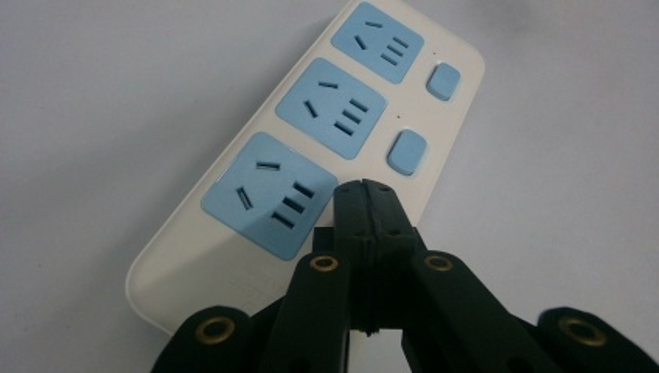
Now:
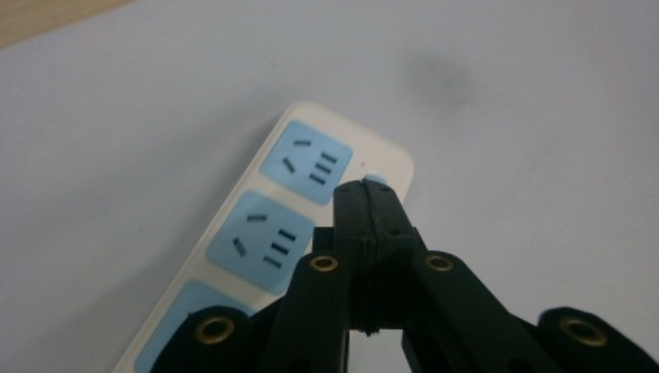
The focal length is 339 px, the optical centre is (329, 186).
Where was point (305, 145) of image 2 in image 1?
[376, 27]
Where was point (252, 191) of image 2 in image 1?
[322, 61]
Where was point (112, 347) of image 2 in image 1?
[164, 211]
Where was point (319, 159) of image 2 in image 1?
[390, 42]
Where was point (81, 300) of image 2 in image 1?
[133, 163]
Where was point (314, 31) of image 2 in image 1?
out of view
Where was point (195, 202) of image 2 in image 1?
[251, 85]
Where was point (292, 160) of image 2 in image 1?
[364, 39]
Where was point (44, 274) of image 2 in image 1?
[96, 133]
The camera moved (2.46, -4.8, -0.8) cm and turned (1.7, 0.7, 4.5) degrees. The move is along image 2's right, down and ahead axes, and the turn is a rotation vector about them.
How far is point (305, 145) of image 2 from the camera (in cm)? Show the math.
Match in image 1: (376, 27)
Lens distortion: small
Without the rotation = (376, 27) rotated by (-1.7, -0.7, -4.5) degrees = (359, 36)
Shift in y = 36 - 145 = -109 px
Pixels from centre = 36 - 186 = -150 px
Depth = (focal length * move down - pixels from centre * move ahead) / shift = (339 * (-4.8) - (-150) * (-0.8)) / (-109) = (-1627.2 - 120) / (-109) = -1747.2 / (-109) = 16.0 cm
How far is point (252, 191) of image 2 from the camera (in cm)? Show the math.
Match in image 1: (322, 61)
Lens distortion: small
Without the rotation = (322, 61) rotated by (-1.7, -0.7, -4.5) degrees = (309, 73)
Shift in y = 73 - 191 = -118 px
Pixels from centre = 73 - 186 = -113 px
Depth = (focal length * move down - pixels from centre * move ahead) / shift = (339 * (-4.8) - (-113) * (-0.8)) / (-118) = (-1627.2 - 90.4) / (-118) = -1717.6 / (-118) = 14.6 cm
